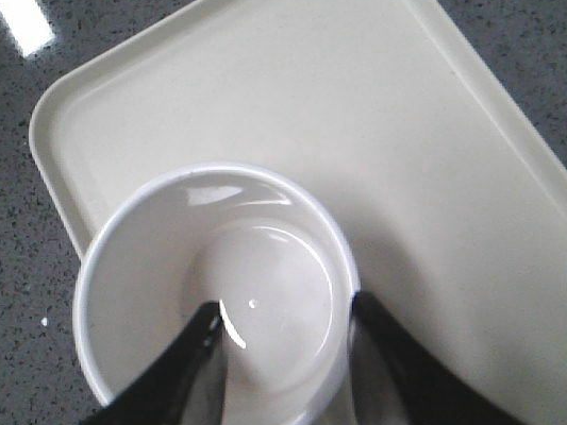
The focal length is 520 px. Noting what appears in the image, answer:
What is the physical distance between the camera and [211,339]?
3.75 inches

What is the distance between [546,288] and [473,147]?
0.244 feet

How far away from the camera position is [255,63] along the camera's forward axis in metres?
0.28

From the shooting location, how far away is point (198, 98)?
0.28 metres

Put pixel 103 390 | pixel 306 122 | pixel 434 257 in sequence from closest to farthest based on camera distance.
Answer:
pixel 103 390 → pixel 434 257 → pixel 306 122

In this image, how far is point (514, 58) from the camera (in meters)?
0.27

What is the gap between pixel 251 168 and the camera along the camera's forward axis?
7.30 inches

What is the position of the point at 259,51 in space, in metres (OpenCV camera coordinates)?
(-0.013, -0.089, 0.286)

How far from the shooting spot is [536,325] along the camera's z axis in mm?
243

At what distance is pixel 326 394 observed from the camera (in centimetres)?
17.4

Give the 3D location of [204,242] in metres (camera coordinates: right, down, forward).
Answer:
(-0.039, 0.015, 0.259)

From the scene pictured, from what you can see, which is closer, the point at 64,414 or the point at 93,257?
the point at 93,257

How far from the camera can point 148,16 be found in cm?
30.1

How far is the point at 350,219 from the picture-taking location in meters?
0.26

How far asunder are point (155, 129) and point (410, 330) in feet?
0.55

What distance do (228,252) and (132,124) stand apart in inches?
3.62

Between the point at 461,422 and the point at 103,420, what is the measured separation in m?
0.05

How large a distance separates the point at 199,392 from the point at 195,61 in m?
0.24

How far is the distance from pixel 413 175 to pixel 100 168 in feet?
0.54

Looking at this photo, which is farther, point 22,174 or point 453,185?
point 22,174

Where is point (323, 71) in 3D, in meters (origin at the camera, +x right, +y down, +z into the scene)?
(0.022, -0.076, 0.279)

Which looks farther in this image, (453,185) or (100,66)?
(100,66)

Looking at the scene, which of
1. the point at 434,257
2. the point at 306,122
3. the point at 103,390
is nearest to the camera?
the point at 103,390
